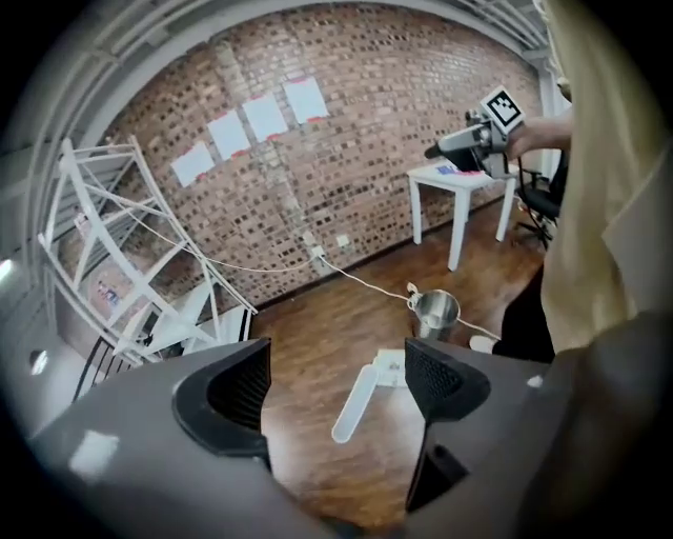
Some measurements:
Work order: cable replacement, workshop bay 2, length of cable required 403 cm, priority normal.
i need the depth for the point at [389, 158]
(Unit: cm)
Answer: 111.0 cm
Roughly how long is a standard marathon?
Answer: A standard marathon is about 42.2 kilometres long.
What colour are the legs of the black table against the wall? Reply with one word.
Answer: White
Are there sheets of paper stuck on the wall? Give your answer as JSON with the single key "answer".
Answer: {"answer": "yes"}
Which is closer to the camera if you compare the point at [396, 316] and the trash can at [433, 315]?
Answer: the trash can at [433, 315]
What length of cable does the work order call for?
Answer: 403 cm
Can you see whether the point at [231, 317] or the point at [334, 341] is farther from the camera?
Answer: the point at [231, 317]
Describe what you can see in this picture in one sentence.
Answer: Past the two black gripper fingers is a room with a brick wall and a wooden floor, where a metal bucket-like container and a pale elongated object sit on the floor and a person at the right holds a device with a black-and-white square marker.
